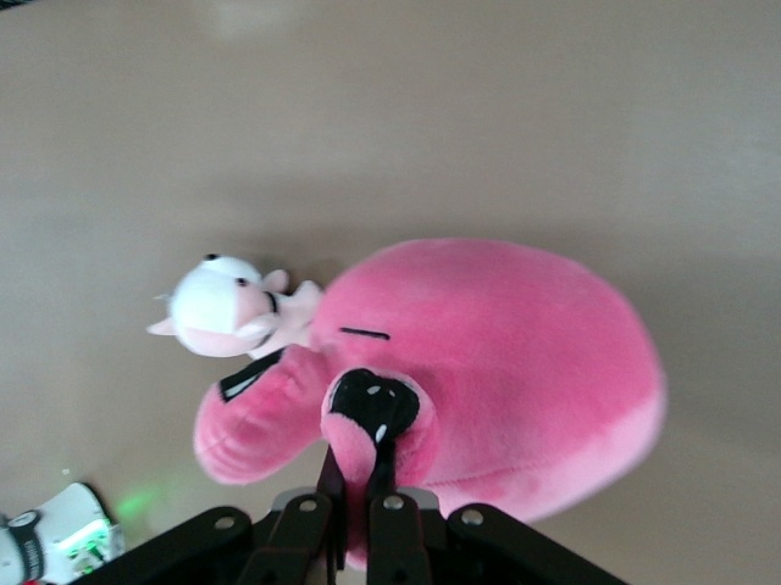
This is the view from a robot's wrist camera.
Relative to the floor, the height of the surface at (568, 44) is 0 millimeters.
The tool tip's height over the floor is 351 millimeters.
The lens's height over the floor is 476 millimeters.
